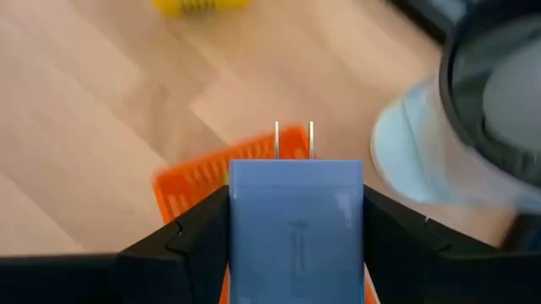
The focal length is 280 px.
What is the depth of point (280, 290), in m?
0.09
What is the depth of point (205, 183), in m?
0.22
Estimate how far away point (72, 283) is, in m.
0.04
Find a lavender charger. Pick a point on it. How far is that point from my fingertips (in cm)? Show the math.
Where the fingertips would meet: at (296, 197), depth ≈ 10.9 cm
Lavender charger: at (295, 224), depth ≈ 9.0 cm
Ahead = object depth − fingertip depth = 9.0 − 10.9 = -1.9 cm
Right of the fingertips ≈ -0.2 cm
Down from the fingertips ≈ 0.6 cm
Total distance = √(ahead² + right² + down²) = √((-1.9)² + (-0.2)² + 0.6²) = 2.0 cm
